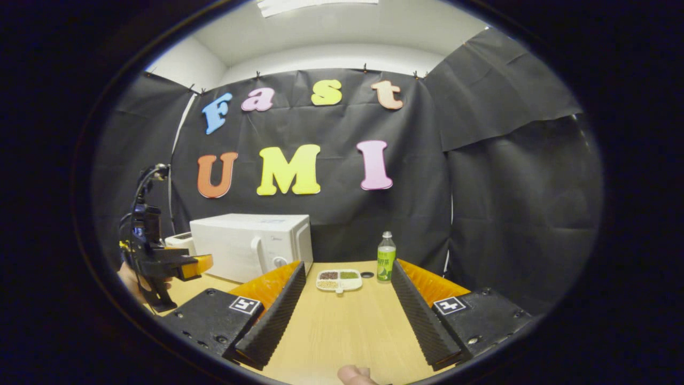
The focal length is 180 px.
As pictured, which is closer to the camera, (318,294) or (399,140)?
(318,294)

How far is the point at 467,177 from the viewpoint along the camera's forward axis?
67.7cm

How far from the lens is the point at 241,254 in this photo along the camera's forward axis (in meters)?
0.450

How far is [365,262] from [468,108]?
103.3cm

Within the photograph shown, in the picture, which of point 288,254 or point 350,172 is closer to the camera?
point 288,254

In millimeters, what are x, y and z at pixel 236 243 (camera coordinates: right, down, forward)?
(-341, 172, 445)

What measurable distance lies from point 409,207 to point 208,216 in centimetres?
116.6

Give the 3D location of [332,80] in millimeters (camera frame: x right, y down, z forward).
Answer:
(-77, -866, 890)

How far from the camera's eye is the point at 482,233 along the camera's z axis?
1.853 ft

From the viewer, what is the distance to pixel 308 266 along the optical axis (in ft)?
2.100

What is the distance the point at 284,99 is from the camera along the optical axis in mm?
871

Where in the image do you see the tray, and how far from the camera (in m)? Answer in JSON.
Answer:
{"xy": [338, 279], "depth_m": 0.565}

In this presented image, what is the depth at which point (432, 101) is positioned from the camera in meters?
0.869

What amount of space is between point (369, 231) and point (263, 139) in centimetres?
81.5

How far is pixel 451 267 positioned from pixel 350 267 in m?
0.572

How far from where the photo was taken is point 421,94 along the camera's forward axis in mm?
887

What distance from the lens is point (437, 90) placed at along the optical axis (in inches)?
30.82
